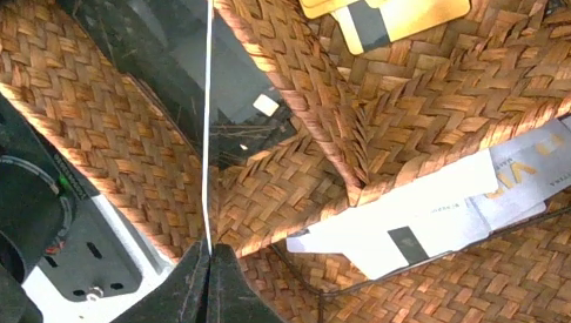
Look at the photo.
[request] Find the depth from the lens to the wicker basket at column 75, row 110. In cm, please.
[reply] 22.3
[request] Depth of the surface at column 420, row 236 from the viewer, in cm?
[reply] 29.7
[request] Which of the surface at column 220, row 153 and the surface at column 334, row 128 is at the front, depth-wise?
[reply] surface at column 334, row 128
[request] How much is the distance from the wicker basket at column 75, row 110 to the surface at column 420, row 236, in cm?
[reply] 19.7
